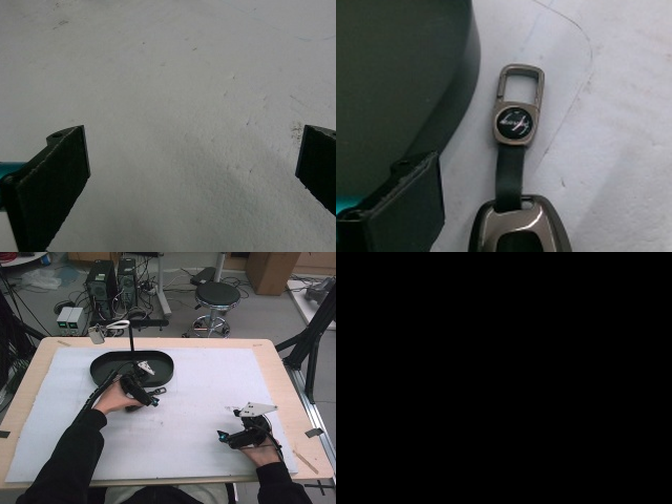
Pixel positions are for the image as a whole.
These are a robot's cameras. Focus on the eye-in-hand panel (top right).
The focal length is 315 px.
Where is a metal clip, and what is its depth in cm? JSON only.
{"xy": [518, 97], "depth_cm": 15.1}
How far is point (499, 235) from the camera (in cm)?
11.5
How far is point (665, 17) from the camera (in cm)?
17.3
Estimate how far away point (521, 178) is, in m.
0.127
